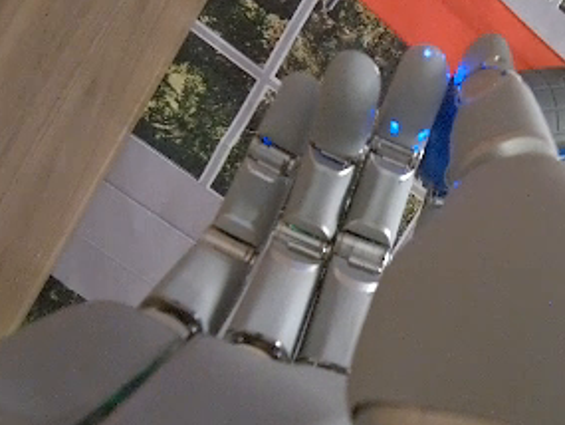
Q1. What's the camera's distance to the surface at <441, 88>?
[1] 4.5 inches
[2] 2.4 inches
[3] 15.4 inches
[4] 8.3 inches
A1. [1]

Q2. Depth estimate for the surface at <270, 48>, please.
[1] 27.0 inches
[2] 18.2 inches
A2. [2]

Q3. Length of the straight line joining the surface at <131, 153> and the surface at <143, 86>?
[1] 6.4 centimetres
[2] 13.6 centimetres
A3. [1]

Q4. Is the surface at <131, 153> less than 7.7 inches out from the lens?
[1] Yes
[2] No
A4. [2]

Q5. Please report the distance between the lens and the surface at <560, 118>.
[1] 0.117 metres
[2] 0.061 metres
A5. [1]

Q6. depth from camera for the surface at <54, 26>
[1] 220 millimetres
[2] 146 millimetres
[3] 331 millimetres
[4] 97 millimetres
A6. [3]

